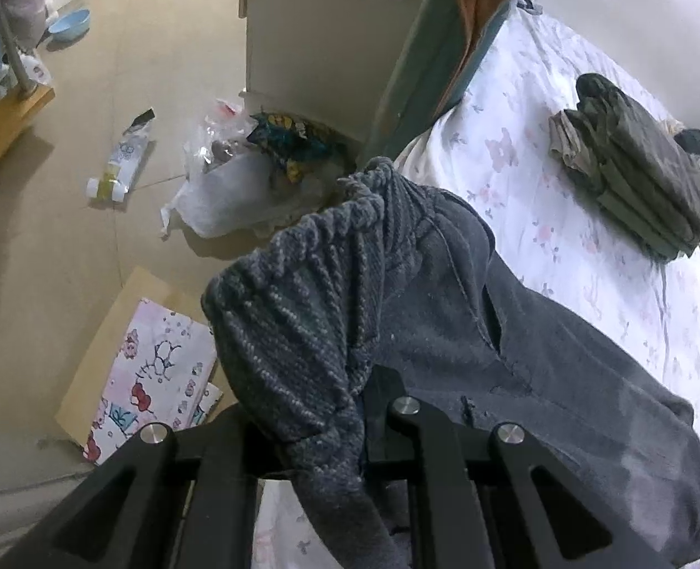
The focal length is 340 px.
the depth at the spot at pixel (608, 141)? about 12.6 inches
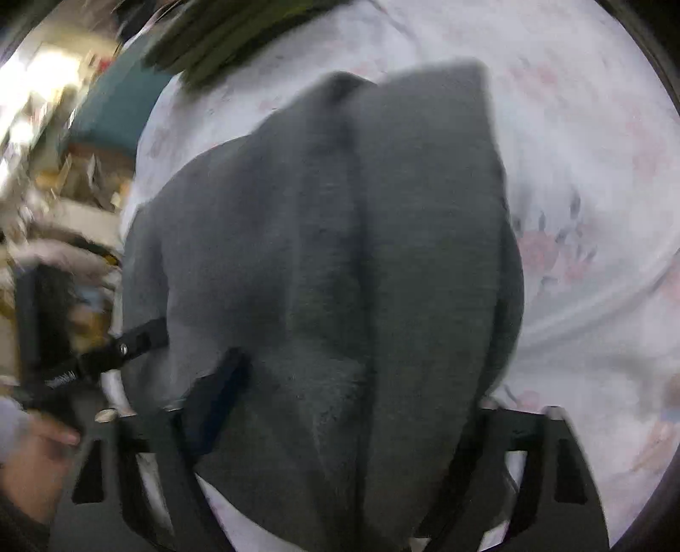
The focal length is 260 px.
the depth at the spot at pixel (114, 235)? about 71.6 inches
